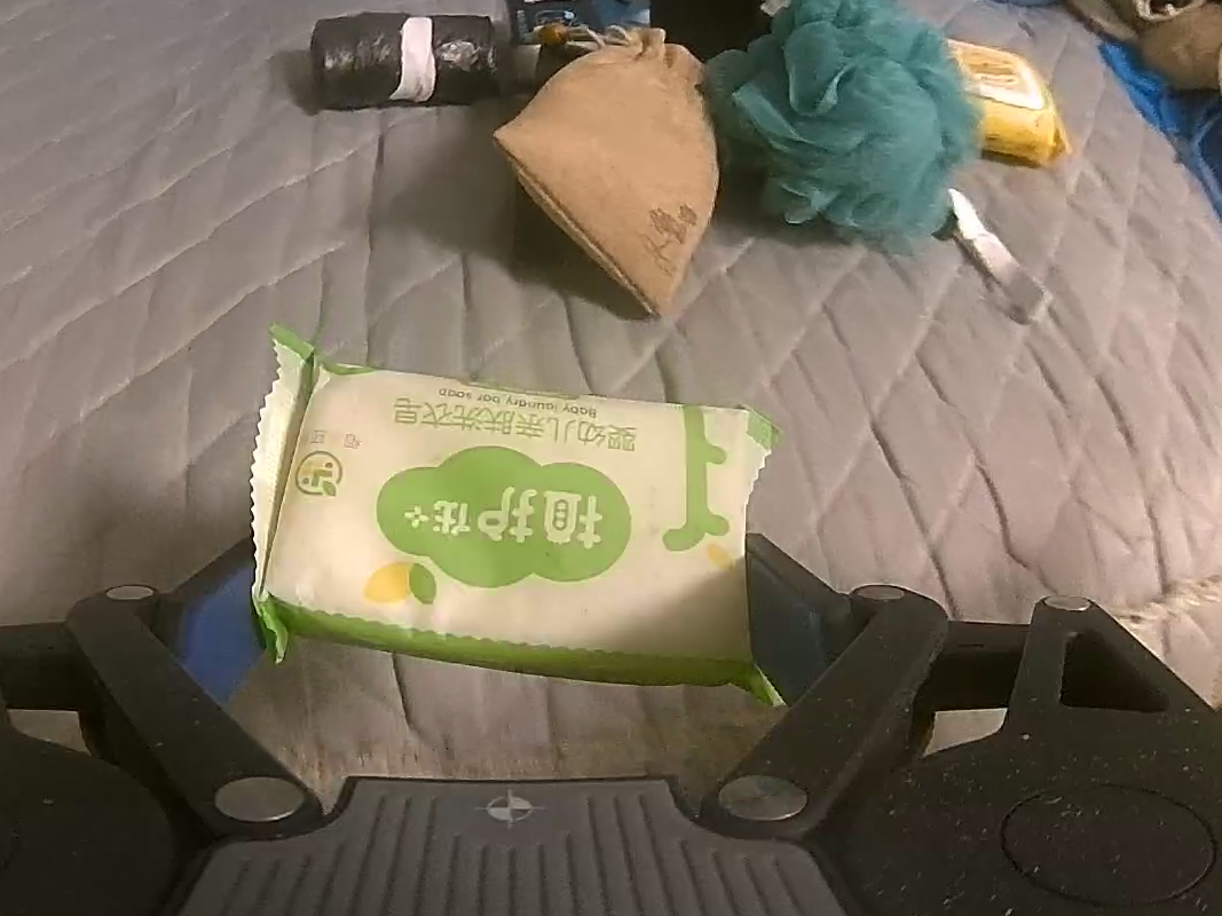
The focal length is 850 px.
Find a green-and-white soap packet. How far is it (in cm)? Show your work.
Location: (569, 536)
Edges: (253, 490), (745, 535)
Span in the image = √((745 − 253)² + (535 − 490)²) = 494 px
Physical span ≈ 8.2 cm
Distance from the camera = focal length × physical span / span in the image = 850 × 8.2 / 494 = 14.1 cm
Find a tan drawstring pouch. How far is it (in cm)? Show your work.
Location: (614, 148)
Edges: (557, 72), (708, 222)
Span in the image = √((708 − 557)² + (222 − 72)²) = 213 px
Physical span ≈ 8.6 cm
Distance from the camera = focal length × physical span / span in the image = 850 × 8.6 / 213 = 34.3 cm
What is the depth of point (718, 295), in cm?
34.4
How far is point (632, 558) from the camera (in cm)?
13.2
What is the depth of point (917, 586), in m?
0.27
